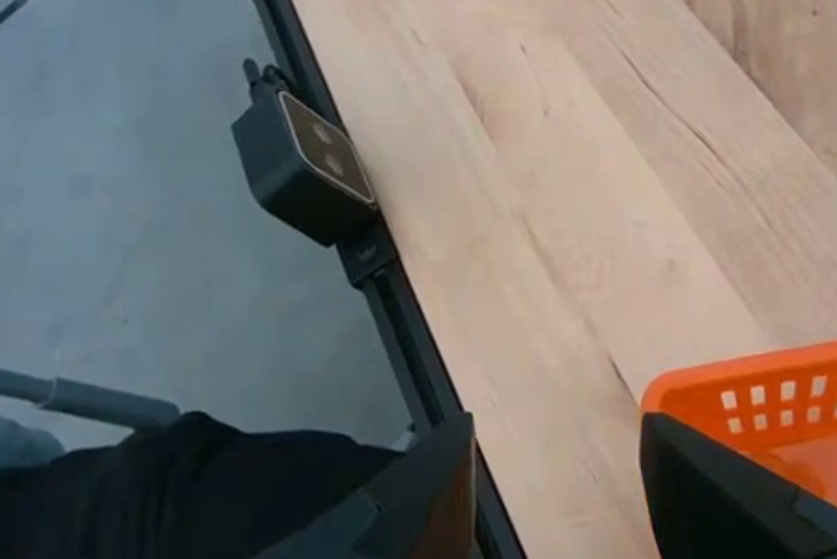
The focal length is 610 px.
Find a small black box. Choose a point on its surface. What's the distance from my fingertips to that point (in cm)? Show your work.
Where the fingertips would meet: pixel (570, 435), depth ~ 10.9 cm
Small black box: pixel (305, 169), depth ~ 22.0 cm
Forward = object depth - fingertip depth = 22.0 - 10.9 = 11.1 cm
Right of the fingertips ~ -8.5 cm
Down from the fingertips ~ -7.8 cm
Total distance = sqrt(forward**2 + right**2 + down**2) = sqrt(11.1**2 + (-8.5)**2 + (-7.8)**2) = 16.0 cm
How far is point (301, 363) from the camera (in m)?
1.180
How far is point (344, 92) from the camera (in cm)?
29.8
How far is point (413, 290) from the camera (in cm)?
25.0
